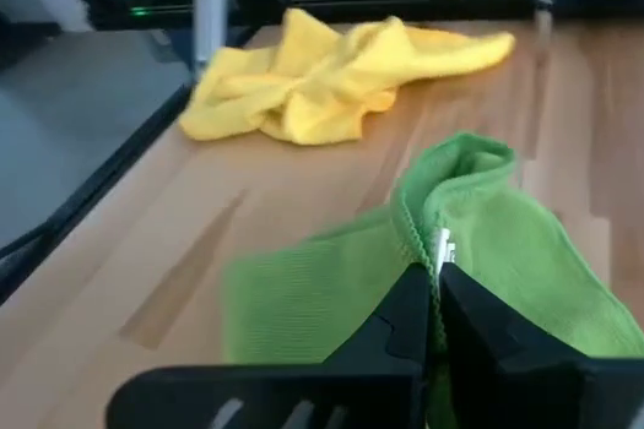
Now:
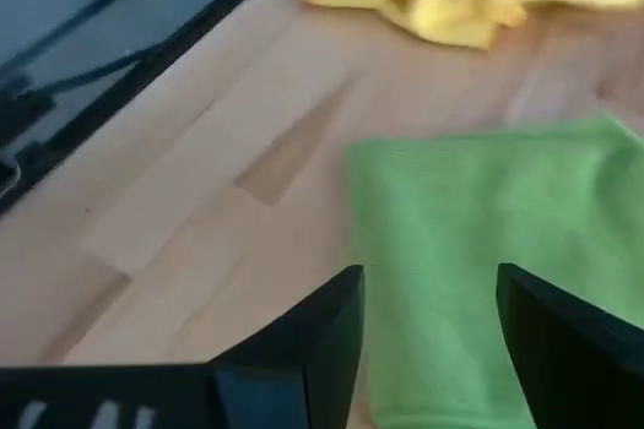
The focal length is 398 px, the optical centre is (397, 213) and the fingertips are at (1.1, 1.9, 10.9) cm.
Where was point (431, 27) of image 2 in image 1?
[305, 133]
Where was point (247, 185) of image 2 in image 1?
[133, 333]
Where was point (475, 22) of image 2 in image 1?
[345, 117]
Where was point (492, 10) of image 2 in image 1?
[359, 102]
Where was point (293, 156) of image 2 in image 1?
[181, 289]
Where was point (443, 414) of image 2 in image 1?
out of view
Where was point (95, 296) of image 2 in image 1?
out of view
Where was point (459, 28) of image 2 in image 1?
[331, 127]
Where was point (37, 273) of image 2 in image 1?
out of view
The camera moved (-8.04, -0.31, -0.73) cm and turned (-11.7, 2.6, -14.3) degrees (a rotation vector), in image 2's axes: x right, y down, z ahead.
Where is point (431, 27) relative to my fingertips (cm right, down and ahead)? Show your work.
Match in image 1: (305, 133)
Lens distortion: small
Without the rotation = (305, 133) rotated by (11.7, -2.6, 14.3) degrees = (314, 18)
Shift in x = 314 − 431 = -117 px
Pixels from centre = 314 − 397 = -83 px
Depth = (focal length × move right − pixels from centre × move ahead) ÷ shift = (398 × (-8.04) − (-83) × (-0.73)) ÷ (-117) = (-3199.92 − 60.59) ÷ (-117) = -3260.51 ÷ (-117) = 27.9 cm
Right of the camera = (x − centre x) × depth ÷ focal length = (431 − 397) × 27.9 ÷ 398 = 2.4 cm
Down from the camera = (y − centre y) × depth ÷ focal length = (27 − 213) × 27.9 ÷ 398 = -13.0 cm
From the fingertips = (right, down, depth) − fingertips = (2.4, -13.0, 27.9) − (1.1, 1.9, 10.9) = (1.3, -14.9, 17.0) cm
Would the fingertips close on that exact spot? no
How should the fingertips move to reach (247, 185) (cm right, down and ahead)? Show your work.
Match in image 1: (133, 333)
Lens distortion: small
Without the rotation = (133, 333) rotated by (11.7, -2.6, 14.3) degrees = (101, 181)
Shift in x = 101 − 247 = -146 px
Pixels from centre = 101 − 397 = -296 px
Depth = (focal length × move right − pixels from centre × move ahead) ÷ shift = (398 × (-8.04) − (-296) × (-0.73)) ÷ (-146) = (-3199.92 − 216.08) ÷ (-146) = -3416 ÷ (-146) = 23.4 cm
Right of the camera = (x − centre x) × depth ÷ focal length = (247 − 397) × 23.4 ÷ 398 = -8.8 cm
Down from the camera = (y − centre y) × depth ÷ focal length = (185 − 213) × 23.4 ÷ 398 = -1.6 cm
From the fingertips = (right, down, depth) − fingertips = (-8.8, -1.6, 23.4) − (1.1, 1.9, 10.9) = (-9.9, -3.5, 12.5) cm
Would the fingertips close on that exact spot? no
